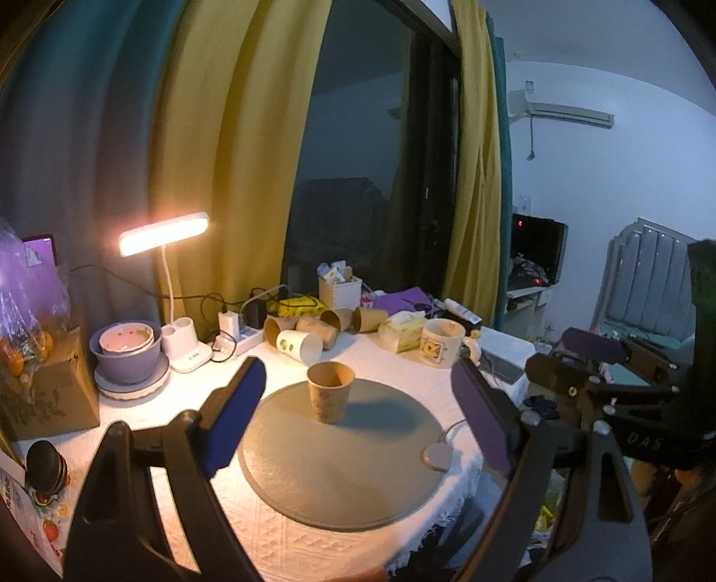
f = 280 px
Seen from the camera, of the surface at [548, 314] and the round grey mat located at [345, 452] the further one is the surface at [548, 314].
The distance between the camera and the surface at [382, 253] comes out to 1310 millimeters.
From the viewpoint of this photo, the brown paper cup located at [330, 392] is 369 millimeters away.
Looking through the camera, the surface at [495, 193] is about 1197 millimeters away.
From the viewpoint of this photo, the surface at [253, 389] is 104 millimeters away.
